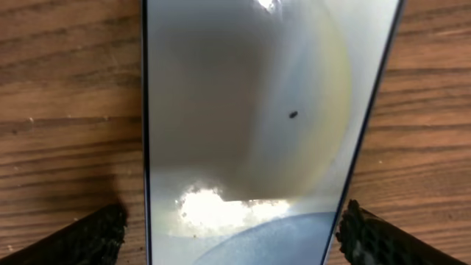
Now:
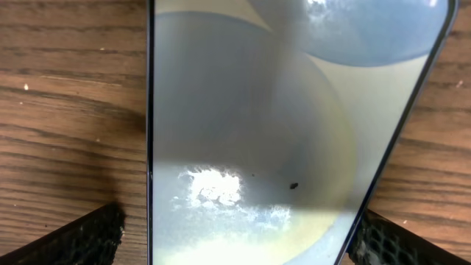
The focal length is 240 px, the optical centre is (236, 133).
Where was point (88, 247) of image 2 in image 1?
on the gripper
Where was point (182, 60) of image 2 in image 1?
out of view
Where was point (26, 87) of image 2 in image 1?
out of view
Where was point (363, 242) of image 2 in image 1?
on the gripper
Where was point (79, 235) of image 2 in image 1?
on the gripper
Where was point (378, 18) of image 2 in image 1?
out of view
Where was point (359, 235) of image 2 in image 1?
on the gripper
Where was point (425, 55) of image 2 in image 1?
out of view
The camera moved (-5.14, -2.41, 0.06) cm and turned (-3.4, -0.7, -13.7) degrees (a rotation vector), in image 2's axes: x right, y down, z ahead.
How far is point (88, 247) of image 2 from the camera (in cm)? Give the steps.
Same point in image 1: it moves with the camera, so can't triangulate
Estimated depth: about 7.7 cm
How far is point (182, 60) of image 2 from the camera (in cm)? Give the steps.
Same point in image 1: out of view, so can't triangulate
Estimated depth: about 6.7 cm
